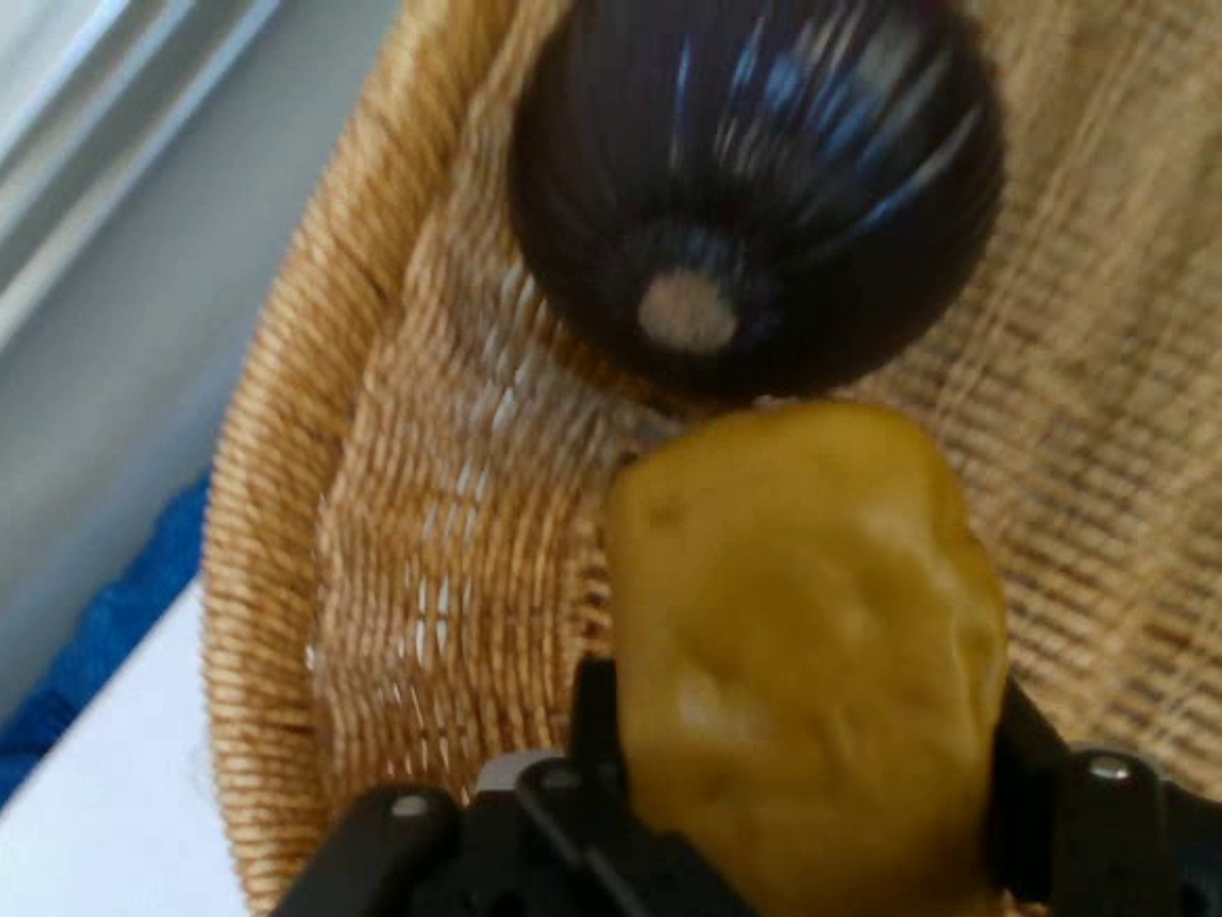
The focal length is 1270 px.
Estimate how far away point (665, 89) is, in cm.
19.3
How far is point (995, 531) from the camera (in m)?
0.246
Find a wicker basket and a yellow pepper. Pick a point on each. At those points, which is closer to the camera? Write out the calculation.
Wicker basket: pixel (425, 442), depth ≈ 24.5 cm
Yellow pepper: pixel (812, 632), depth ≈ 14.8 cm
Depths: 14.8 < 24.5
Answer: yellow pepper
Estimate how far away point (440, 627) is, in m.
0.249
